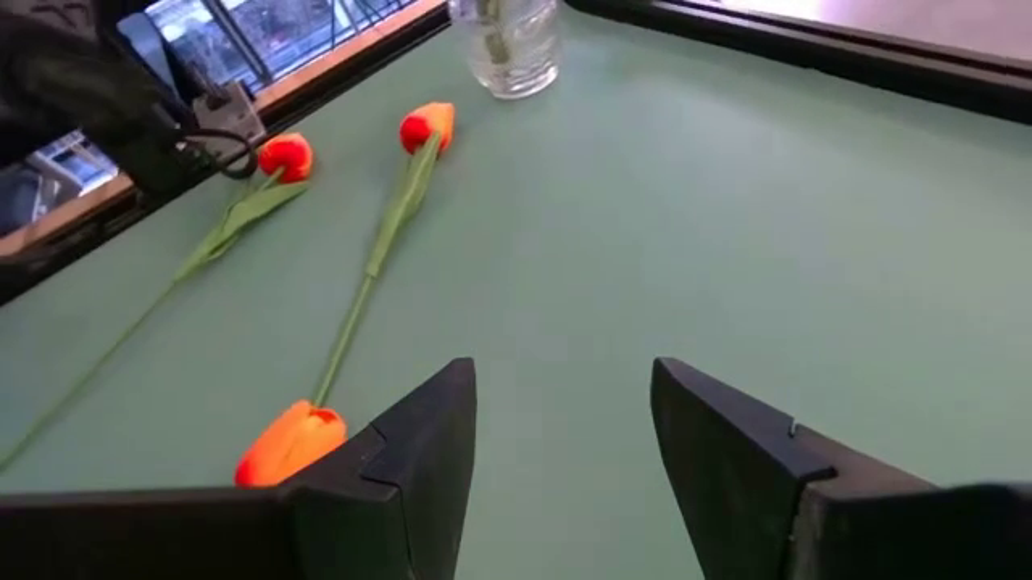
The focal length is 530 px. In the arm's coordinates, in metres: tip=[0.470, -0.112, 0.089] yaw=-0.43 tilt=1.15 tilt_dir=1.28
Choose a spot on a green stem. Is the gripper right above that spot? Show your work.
Green stem: pixel (52, 413)
Where the gripper would land: (645, 528)
Gap right in the picture ≈ -0.334 m
Gap up in the picture ≈ 0.100 m
Picture right, in the arm's axes = (cos(yaw), sin(yaw)) = (cos(-0.43), sin(-0.43)) = (0.909, -0.417)
Picture up, in the arm's axes = (-sin(yaw), cos(yaw)) = (0.417, 0.909)
Move = gap right · picture right + gap up · picture up = -0.334 · (0.909, -0.417) + 0.100 · (0.417, 0.909) = (-0.262, 0.230) m
New position = tip + move = (0.470, -0.112) + (-0.262, 0.230) = (0.208, 0.118) m
Distance to move = √((-0.262)² + 0.230²) = 0.349 m
Lined up (within 0.02 m)? 0.349 ≥ 0.02, so no
